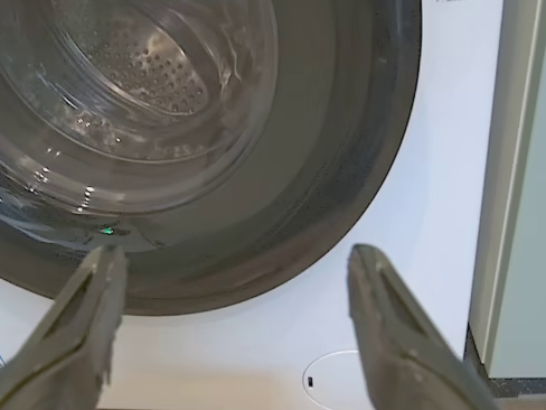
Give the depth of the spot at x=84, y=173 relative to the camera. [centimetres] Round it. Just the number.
52
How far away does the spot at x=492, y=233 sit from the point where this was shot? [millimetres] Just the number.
524
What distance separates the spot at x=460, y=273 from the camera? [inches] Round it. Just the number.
21
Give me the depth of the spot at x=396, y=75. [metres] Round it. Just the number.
0.39
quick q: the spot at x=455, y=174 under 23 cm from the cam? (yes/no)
no
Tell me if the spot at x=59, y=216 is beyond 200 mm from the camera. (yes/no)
yes
